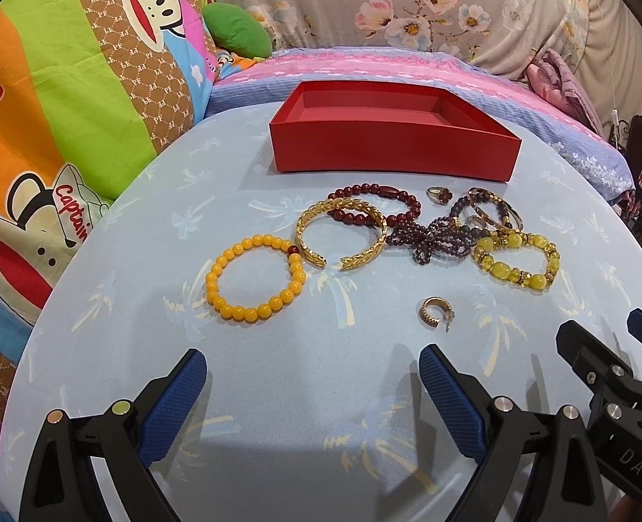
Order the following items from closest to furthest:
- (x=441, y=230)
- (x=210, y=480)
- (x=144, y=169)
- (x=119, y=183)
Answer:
(x=210, y=480)
(x=441, y=230)
(x=119, y=183)
(x=144, y=169)

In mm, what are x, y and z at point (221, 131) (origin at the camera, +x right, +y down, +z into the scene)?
(-149, -198, 363)

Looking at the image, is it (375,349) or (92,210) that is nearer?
(375,349)

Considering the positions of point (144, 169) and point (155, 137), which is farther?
point (155, 137)

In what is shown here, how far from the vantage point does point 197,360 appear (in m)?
0.102

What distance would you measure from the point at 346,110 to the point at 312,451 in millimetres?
432

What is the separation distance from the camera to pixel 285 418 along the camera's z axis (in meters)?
0.105

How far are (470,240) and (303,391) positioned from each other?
14.5 cm

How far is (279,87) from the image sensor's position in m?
0.483

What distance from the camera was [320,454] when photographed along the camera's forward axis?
94 mm

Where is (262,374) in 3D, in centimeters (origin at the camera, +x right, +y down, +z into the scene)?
(-2.7, 5.4, 12.0)

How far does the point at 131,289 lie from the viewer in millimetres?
159

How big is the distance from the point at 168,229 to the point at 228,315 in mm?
112

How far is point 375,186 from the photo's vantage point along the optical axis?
21.4 cm

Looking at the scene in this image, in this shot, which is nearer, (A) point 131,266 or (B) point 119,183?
(A) point 131,266

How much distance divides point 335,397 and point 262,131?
1.125 feet

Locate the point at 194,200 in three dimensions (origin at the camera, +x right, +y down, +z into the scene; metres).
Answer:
(-0.114, -0.056, 0.227)

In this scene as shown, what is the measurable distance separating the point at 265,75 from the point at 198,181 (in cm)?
45.6

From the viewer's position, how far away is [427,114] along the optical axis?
0.378 m

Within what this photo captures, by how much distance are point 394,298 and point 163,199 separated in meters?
0.232

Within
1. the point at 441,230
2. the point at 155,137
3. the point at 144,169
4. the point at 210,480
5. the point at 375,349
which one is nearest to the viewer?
the point at 210,480

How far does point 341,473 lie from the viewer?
87 mm

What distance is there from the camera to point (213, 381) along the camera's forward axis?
0.117m
